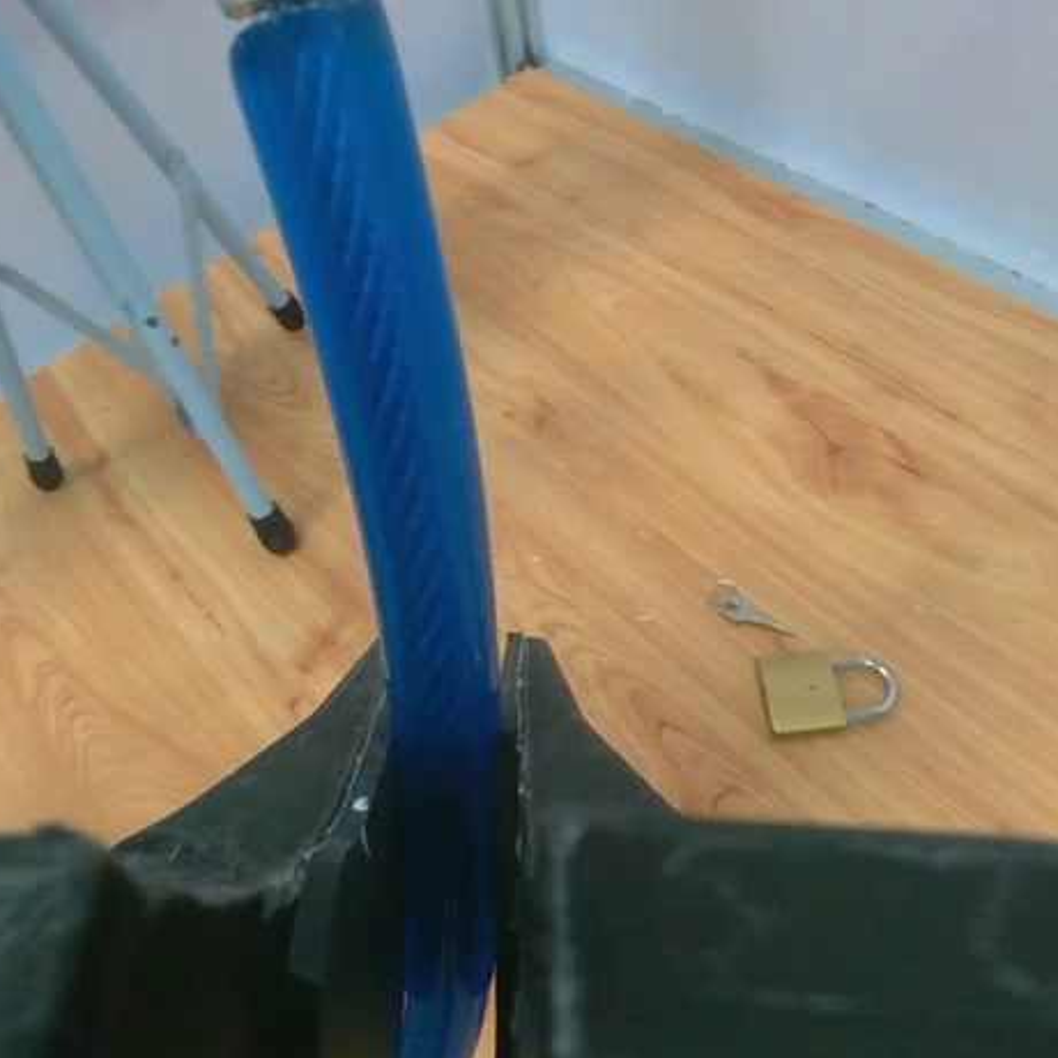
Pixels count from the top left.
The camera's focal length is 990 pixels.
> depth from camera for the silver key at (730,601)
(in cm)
~47.1 centimetres
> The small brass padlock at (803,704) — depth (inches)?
~16.8 inches
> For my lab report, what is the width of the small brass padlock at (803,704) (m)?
~0.034 metres
